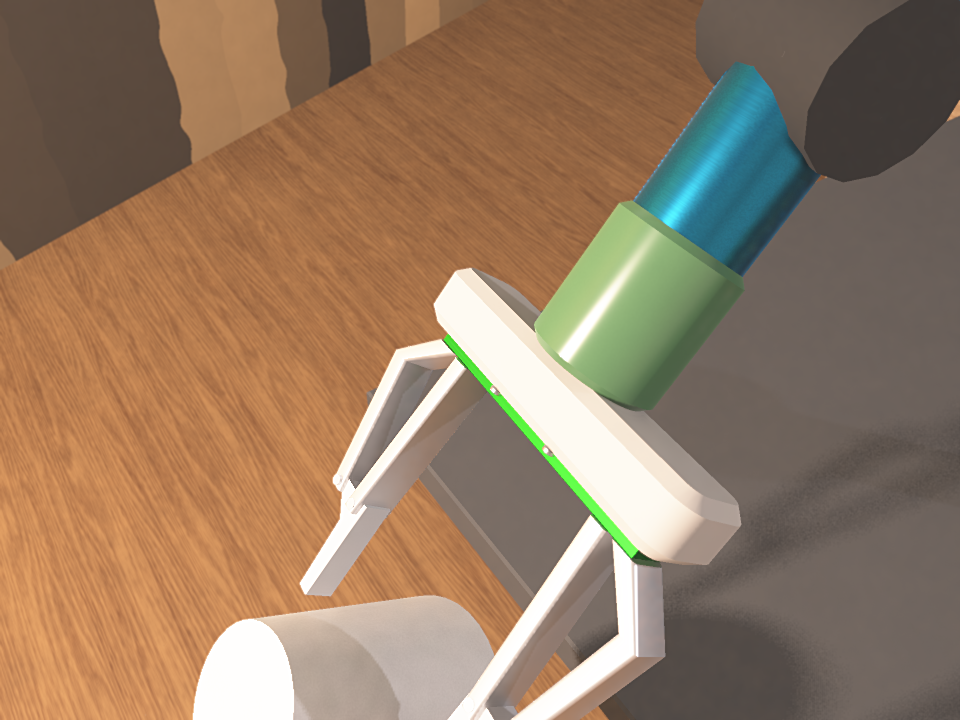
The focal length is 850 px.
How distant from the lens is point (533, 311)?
1.077ft

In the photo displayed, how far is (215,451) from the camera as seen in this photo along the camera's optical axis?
1733mm

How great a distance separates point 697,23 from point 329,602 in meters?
1.372

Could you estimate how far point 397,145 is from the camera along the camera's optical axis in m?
2.578

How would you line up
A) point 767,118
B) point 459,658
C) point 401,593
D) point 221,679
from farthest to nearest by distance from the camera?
1. point 401,593
2. point 459,658
3. point 221,679
4. point 767,118

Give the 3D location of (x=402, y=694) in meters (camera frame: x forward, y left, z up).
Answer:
(0.313, 0.028, -0.123)

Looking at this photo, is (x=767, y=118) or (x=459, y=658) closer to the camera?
(x=767, y=118)

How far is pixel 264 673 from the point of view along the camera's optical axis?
30.0cm

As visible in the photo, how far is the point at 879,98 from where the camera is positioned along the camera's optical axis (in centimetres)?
24.2

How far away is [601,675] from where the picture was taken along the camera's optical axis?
252 mm

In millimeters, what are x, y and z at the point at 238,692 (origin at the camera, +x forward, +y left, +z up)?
(308, 87, -120)

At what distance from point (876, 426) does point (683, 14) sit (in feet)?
9.956

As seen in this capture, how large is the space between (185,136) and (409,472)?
234.4 centimetres

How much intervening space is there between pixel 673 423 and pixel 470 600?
0.982 meters

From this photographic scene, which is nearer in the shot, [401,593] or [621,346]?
[621,346]

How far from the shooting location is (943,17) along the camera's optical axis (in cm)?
22.9

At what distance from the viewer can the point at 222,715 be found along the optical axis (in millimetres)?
311

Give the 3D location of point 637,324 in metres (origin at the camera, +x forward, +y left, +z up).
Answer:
(0.264, -0.049, 0.011)

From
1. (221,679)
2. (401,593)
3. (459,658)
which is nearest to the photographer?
(221,679)

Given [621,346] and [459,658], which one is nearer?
[621,346]

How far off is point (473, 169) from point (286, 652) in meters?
2.286

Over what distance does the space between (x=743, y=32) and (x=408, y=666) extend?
0.810ft

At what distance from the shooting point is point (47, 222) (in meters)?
2.196
